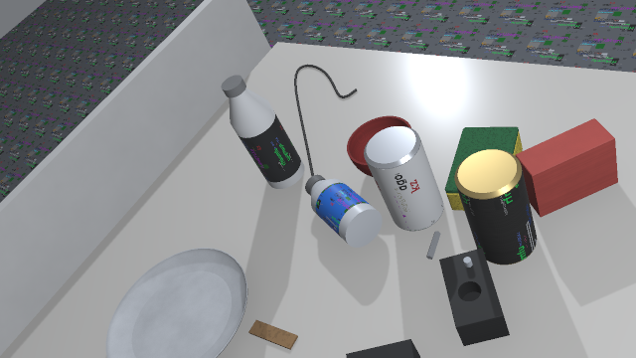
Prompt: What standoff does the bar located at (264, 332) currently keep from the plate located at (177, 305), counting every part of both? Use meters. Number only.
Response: 0.014

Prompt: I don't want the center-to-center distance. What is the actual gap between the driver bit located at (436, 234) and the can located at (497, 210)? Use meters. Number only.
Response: 0.044

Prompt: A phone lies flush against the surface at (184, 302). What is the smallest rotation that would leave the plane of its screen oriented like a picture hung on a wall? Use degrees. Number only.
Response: 90

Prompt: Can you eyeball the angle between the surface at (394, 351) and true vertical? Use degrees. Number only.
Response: 90

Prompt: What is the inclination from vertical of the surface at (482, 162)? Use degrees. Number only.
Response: 90

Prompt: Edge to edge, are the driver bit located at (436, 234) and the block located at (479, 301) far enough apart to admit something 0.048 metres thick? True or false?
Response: False

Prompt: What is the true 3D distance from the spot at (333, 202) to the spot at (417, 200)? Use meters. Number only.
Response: 0.109

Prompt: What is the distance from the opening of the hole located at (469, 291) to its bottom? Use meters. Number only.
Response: 0.020

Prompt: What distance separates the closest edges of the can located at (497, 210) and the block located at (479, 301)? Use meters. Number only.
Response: 0.005

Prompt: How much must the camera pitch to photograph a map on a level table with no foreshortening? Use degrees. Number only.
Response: 49

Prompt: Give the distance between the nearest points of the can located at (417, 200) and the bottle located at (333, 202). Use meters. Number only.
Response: 0.011

